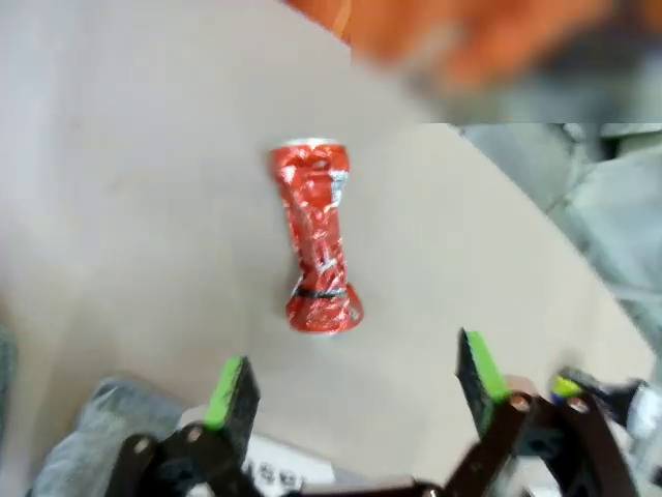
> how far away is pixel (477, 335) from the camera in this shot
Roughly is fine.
129 millimetres
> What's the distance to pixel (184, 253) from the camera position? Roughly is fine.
239 millimetres
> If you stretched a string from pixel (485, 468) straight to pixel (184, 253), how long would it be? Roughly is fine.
221 millimetres
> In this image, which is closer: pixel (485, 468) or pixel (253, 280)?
pixel (485, 468)
